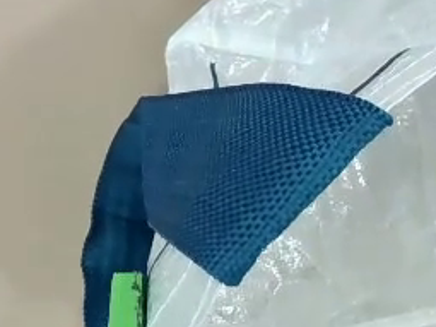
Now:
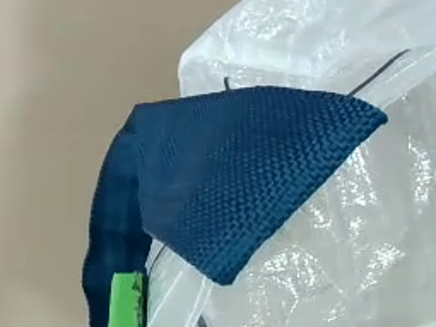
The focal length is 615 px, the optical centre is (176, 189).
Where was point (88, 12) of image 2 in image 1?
out of view
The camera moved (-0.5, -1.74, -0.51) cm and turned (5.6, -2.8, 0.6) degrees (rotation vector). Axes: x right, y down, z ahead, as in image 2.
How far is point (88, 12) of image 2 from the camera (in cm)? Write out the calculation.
Match in image 1: out of view, so can't triangulate
Depth by eye ≈ 35.8 cm
